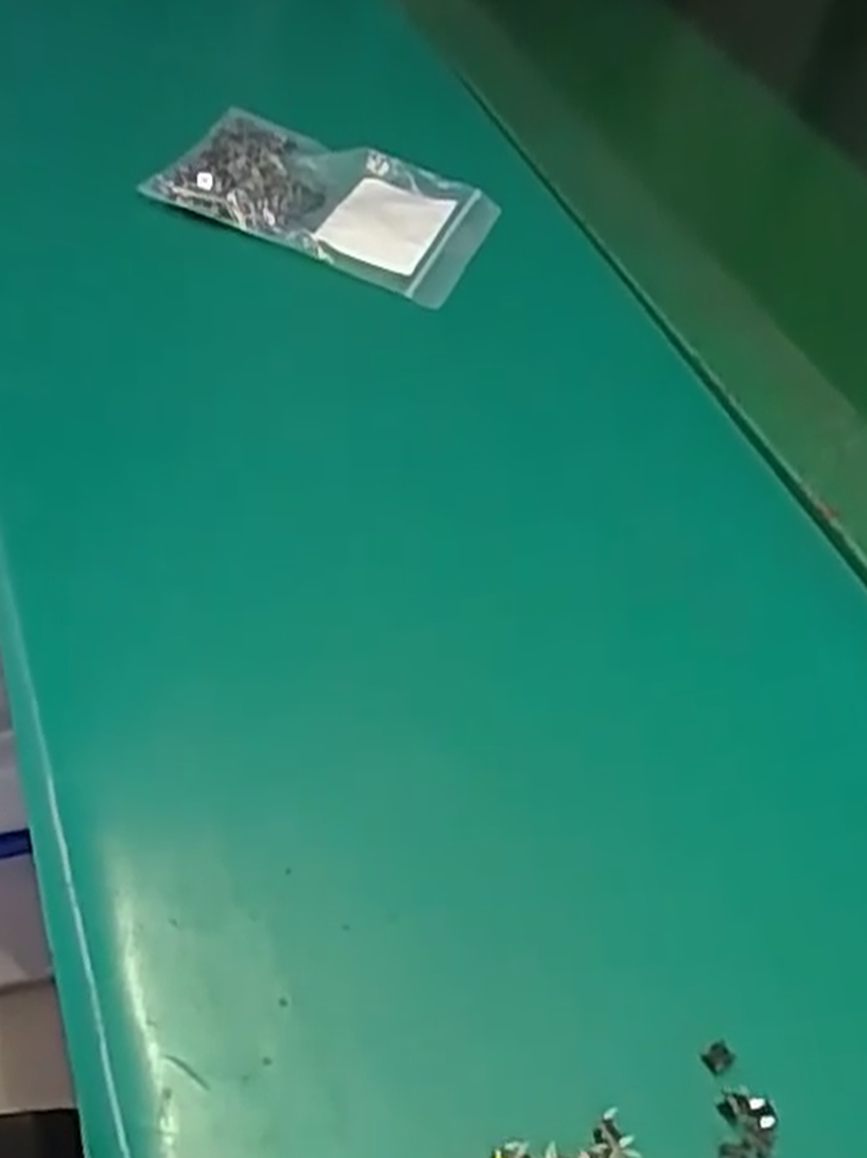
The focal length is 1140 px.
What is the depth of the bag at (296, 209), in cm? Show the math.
Endpoints: (192, 146), (473, 256)
Real size ≈ 14.5 cm
Apparent size = √((473 − 192)² + (256 − 146)²) = 302 px
Distance from the camera = focal length × real size ÷ apparent size = 1140 × 14.5 ÷ 302 = 54.7 cm
